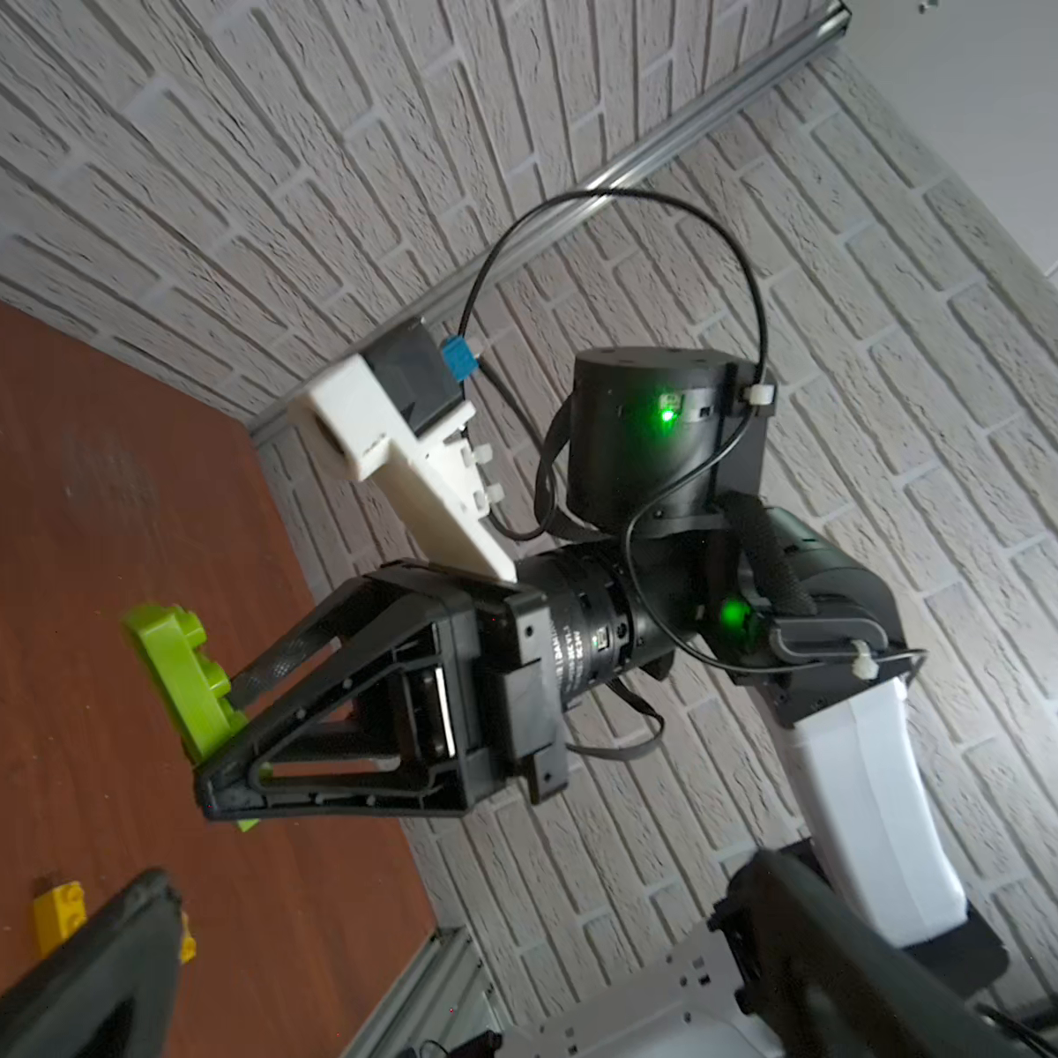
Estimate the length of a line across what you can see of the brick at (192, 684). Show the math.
True span: about 4.2 cm
Opposite edges: (153, 605), (222, 744)
Span in the image = sqrt((222 - 153)^2 + (744 - 605)^2) = 155 px
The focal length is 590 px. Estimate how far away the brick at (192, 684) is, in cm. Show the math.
Depth = focal length * true span / span in the image = 590 * 4.2 / 155 = 16.0 cm
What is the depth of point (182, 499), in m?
0.678
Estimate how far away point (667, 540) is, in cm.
26.2
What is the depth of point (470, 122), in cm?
65.8
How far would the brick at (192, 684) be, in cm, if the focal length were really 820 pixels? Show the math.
Depth = focal length * true span / span in the image = 820 * 4.2 / 155 = 22.2 cm
